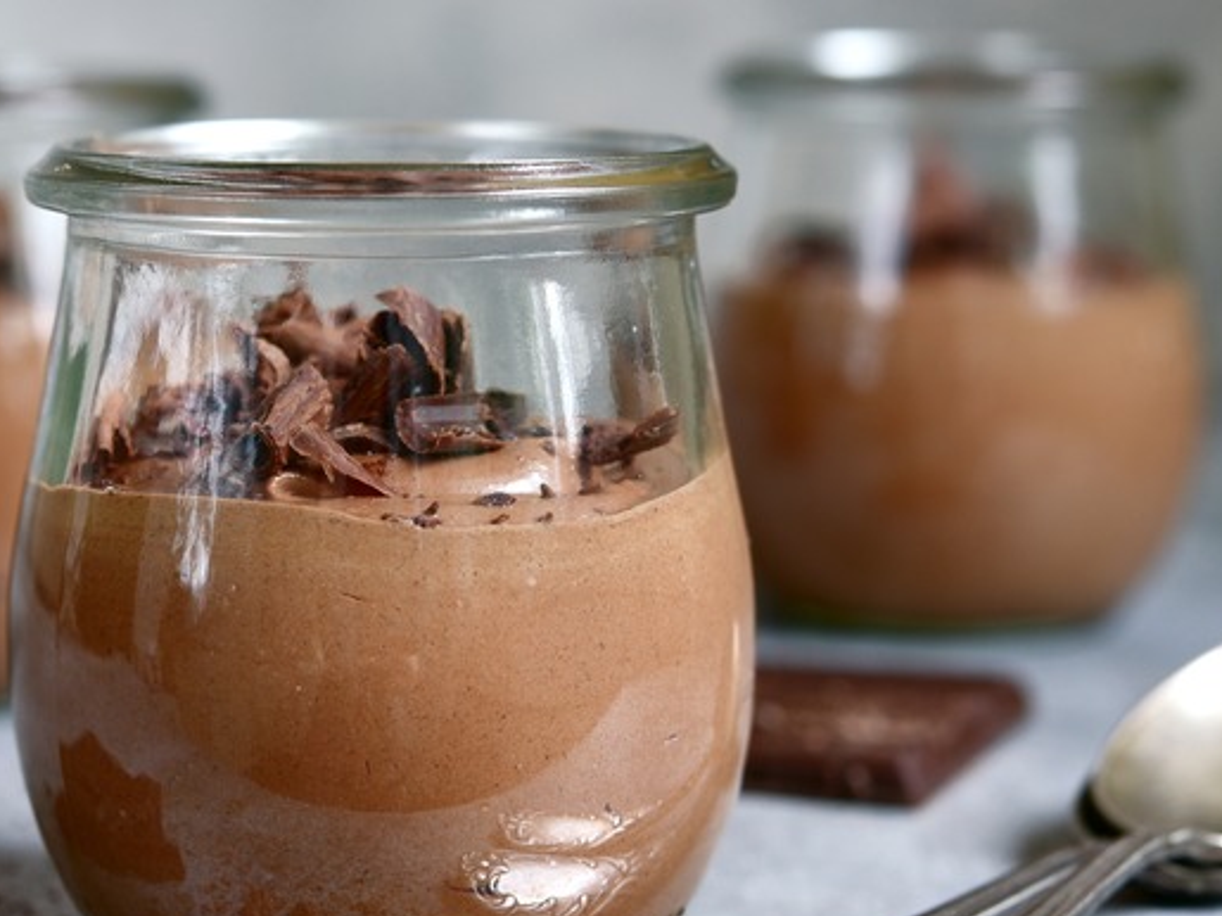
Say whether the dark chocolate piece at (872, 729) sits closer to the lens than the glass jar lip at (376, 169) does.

no

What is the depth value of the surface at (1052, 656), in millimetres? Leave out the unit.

538

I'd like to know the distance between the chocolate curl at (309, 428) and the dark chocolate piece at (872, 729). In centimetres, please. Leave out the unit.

14.5

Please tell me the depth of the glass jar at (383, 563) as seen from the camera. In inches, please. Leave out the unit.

13.6

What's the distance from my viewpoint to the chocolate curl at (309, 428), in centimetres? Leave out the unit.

34.7

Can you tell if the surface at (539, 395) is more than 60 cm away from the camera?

no

